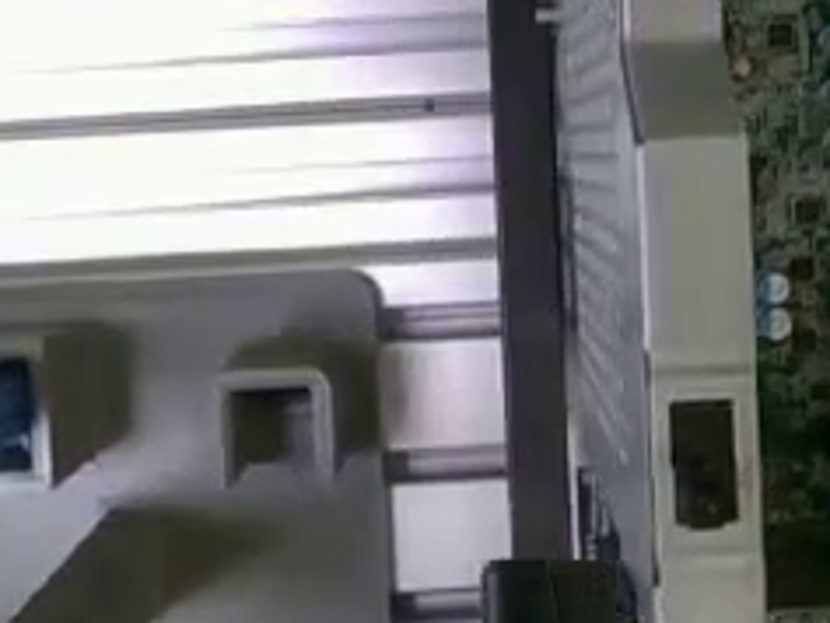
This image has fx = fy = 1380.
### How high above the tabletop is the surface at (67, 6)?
Roughly 0 cm.

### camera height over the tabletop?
Roughly 37 cm.

